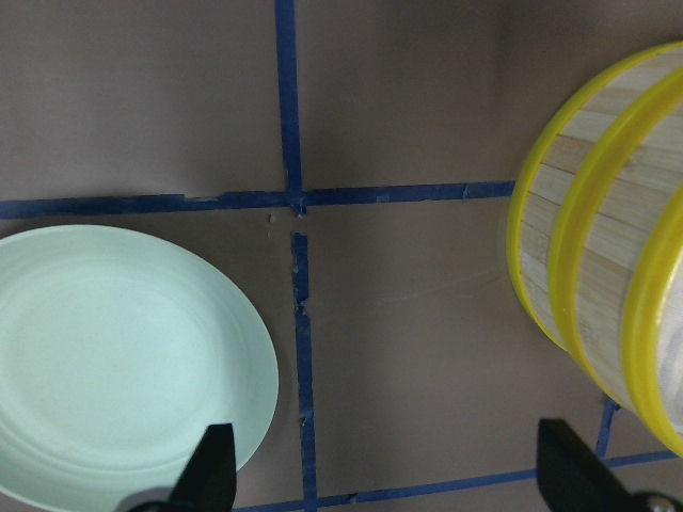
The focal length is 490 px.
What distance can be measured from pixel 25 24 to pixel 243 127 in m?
0.113

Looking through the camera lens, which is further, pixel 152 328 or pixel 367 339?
pixel 367 339

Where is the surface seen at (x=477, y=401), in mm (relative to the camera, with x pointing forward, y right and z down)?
(366, 98, 106)

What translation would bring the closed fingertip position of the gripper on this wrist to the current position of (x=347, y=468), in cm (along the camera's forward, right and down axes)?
(20.9, -1.0, 10.0)

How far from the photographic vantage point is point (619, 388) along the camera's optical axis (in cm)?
24.5

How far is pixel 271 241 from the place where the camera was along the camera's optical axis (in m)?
0.298

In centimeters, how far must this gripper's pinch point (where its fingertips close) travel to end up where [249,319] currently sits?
15.3

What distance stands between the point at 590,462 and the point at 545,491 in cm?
2.7

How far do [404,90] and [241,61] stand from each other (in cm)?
9.0

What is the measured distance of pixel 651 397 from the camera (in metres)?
0.227

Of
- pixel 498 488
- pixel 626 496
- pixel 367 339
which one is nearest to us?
pixel 626 496

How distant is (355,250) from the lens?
0.308 metres

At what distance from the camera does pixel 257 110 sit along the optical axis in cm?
27.0

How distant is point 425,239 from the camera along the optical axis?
31.3cm

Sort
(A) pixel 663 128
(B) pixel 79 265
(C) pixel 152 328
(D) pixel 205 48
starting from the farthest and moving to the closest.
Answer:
1. (C) pixel 152 328
2. (B) pixel 79 265
3. (D) pixel 205 48
4. (A) pixel 663 128

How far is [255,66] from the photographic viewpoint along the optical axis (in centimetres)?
26.2

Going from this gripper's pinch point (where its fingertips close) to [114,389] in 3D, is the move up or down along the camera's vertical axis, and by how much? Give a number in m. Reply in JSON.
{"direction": "down", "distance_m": 0.026}

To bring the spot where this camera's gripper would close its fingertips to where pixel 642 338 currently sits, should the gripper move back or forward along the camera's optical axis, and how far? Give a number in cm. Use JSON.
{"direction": "forward", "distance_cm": 5.5}

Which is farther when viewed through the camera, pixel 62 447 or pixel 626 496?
pixel 62 447

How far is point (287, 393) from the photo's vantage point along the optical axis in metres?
0.337

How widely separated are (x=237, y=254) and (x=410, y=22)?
0.162 metres

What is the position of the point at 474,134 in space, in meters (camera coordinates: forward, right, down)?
(0.294, 0.077, -0.073)

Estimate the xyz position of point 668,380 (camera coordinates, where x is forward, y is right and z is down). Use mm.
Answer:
(256, 168, 63)

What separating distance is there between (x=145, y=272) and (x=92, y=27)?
0.427 ft

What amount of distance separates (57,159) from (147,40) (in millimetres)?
80

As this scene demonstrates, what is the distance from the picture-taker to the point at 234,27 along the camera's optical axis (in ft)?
0.831
